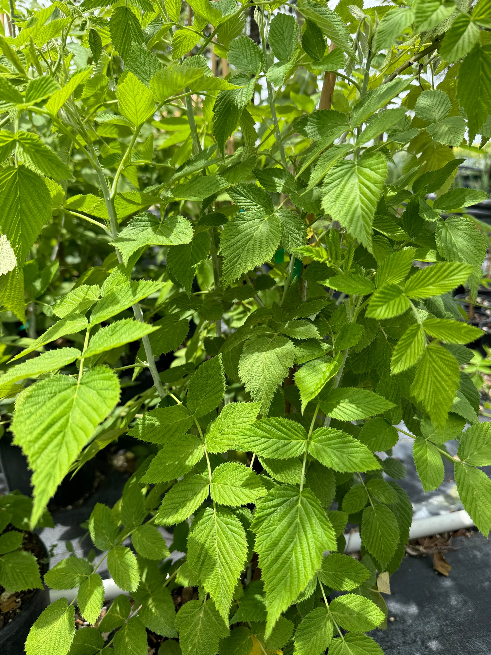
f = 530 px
how long is the green leaf at (60, 425) actually, not in the image
Tell me briefly.
Estimated 0.093 meters.
